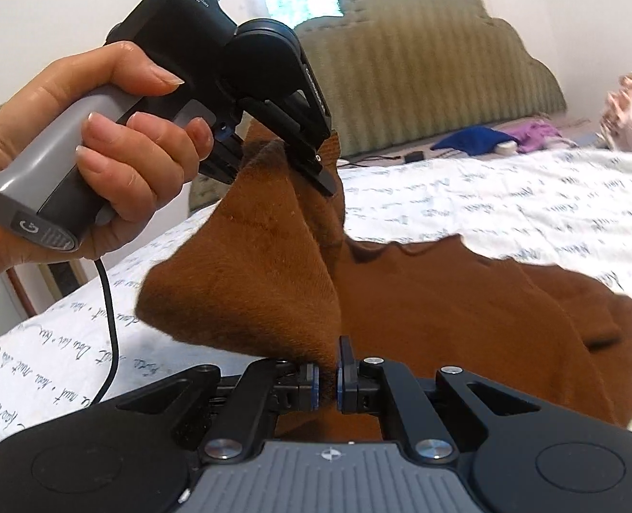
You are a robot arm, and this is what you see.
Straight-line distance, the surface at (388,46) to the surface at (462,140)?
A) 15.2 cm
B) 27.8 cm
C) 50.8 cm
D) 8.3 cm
C
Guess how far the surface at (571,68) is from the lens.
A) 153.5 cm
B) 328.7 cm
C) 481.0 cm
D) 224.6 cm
A
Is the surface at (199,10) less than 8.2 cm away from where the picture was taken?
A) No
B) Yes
A
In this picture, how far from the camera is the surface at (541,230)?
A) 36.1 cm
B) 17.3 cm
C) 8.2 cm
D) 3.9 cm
A
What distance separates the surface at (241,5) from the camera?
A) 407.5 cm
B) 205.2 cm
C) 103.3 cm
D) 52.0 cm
C
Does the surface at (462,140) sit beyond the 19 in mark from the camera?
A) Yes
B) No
A
